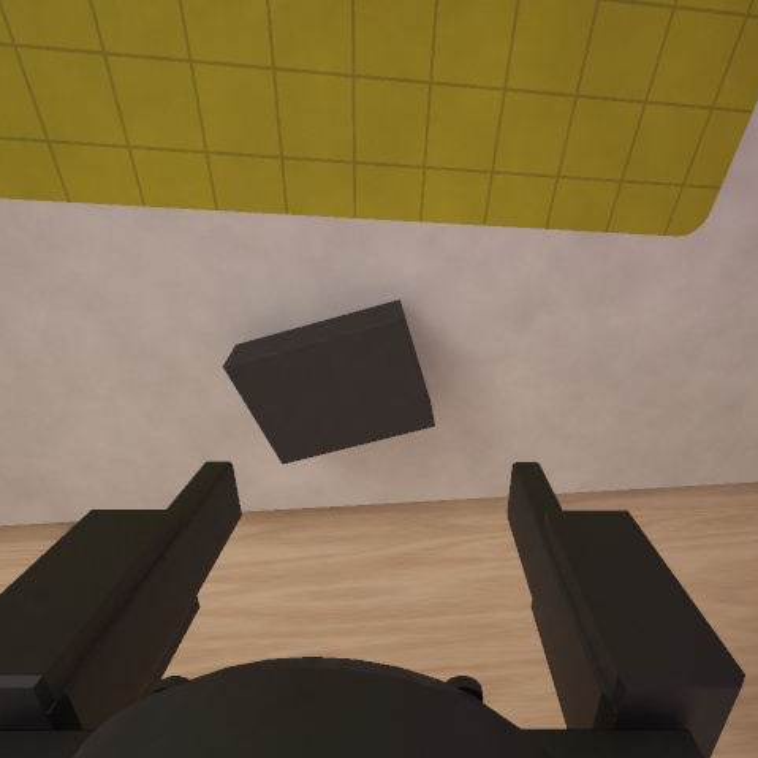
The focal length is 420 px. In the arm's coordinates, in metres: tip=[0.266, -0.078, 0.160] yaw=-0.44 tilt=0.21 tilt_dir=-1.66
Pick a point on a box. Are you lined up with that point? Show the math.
Box: at (333, 383)
Spot straight below the gripper: (376, 267)
Error right in the picture ≈ -0.033 m
Error up in the picture ≈ -0.072 m
Picture right, in the arm's axes = (cos(yaw), sin(yaw)) = (cos(-0.44), sin(-0.44)) = (0.905, -0.426)
Picture up, in the arm's axes = (-sin(yaw), cos(yaw)) = (0.426, 0.905)
Move = error right × picture right + error up × picture up = -0.033 × (0.905, -0.426) + (-0.072) × (0.426, 0.905) = (-0.061, -0.051) m
Goal = tip + move = (0.266, -0.078) + (-0.061, -0.051) = (0.205, -0.129) m
Length of the move = √((-0.061)² + (-0.051)²) = 0.080 m
Lined up (within 0.02 m)? 0.080 ≥ 0.02, so no
